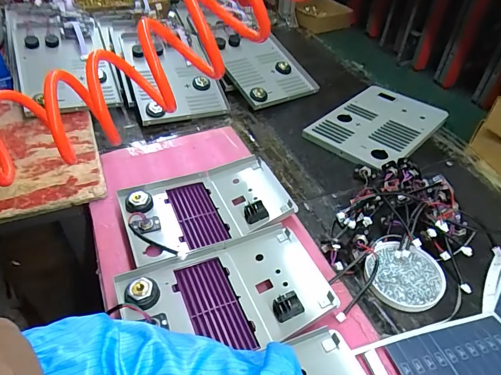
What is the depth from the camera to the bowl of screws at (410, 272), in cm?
49.2
